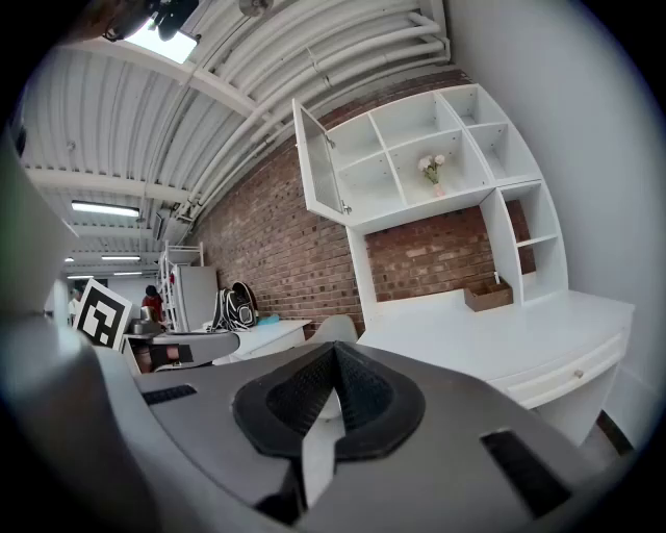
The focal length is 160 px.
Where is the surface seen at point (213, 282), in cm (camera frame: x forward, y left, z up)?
(187.2, 167.7, -24.3)

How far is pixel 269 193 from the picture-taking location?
147.6 cm

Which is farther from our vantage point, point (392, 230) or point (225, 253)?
point (225, 253)

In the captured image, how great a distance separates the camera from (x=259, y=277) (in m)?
1.531

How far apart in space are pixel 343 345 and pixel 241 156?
2.097m

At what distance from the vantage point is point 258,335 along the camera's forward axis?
3.251 feet

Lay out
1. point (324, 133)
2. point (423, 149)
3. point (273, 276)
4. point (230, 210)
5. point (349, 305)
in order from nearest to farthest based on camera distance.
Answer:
point (423, 149) → point (324, 133) → point (349, 305) → point (273, 276) → point (230, 210)

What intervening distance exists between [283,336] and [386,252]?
0.871m

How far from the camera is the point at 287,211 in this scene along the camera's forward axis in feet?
4.427

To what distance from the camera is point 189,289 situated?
1.561 meters

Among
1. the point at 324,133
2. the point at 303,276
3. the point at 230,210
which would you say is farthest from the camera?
the point at 230,210

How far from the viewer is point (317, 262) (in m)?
1.202

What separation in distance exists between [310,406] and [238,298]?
1.399m

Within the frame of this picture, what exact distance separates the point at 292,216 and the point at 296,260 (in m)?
0.396

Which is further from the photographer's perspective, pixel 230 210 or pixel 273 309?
pixel 230 210

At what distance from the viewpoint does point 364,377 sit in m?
0.072

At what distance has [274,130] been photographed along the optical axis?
1295mm

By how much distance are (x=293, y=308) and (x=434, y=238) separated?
118.6 centimetres

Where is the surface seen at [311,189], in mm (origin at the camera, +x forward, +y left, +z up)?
(519, 80, 264)

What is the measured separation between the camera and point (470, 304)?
60.4 centimetres

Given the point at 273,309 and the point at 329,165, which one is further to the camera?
the point at 273,309

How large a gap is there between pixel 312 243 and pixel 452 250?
0.962 metres

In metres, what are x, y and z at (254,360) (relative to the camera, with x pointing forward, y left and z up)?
(0.075, 0.045, -0.054)
